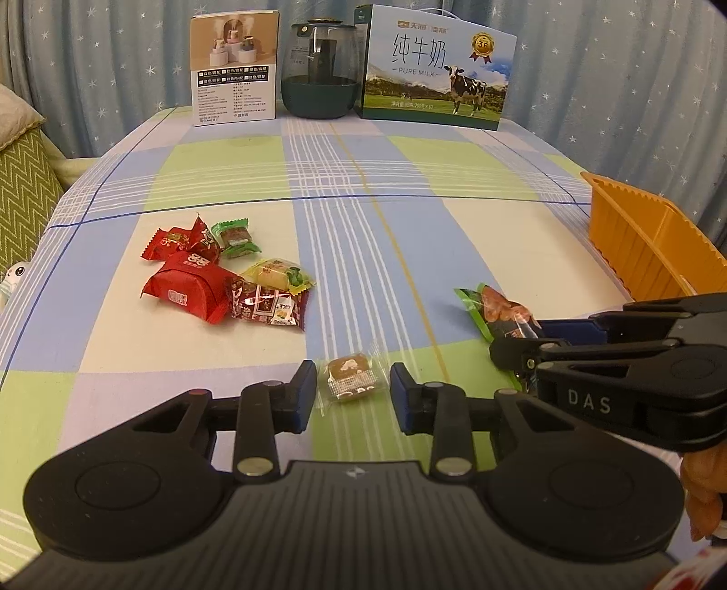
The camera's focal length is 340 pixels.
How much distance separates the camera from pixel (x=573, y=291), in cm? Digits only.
25.2
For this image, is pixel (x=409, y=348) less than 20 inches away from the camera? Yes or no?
Yes
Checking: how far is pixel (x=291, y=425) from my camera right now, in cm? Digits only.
9.8
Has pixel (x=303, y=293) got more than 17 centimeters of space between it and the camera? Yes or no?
Yes
